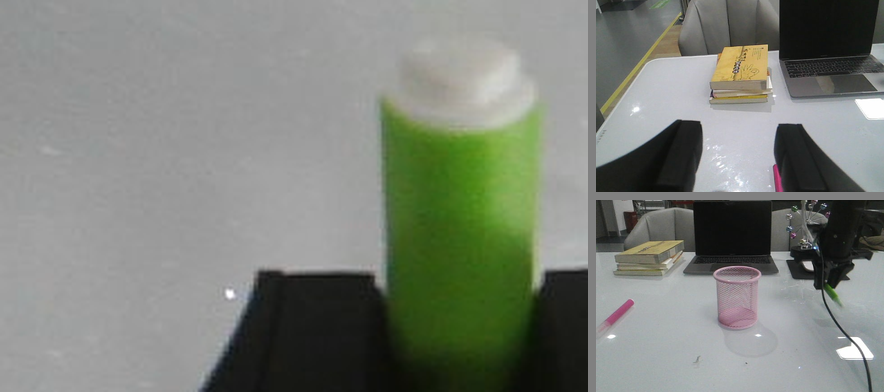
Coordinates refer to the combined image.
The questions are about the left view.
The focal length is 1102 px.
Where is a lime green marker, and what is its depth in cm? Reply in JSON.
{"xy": [461, 220], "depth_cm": 9.8}
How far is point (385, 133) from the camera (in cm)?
10.1
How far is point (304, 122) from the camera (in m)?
0.156
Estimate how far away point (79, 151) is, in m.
0.156
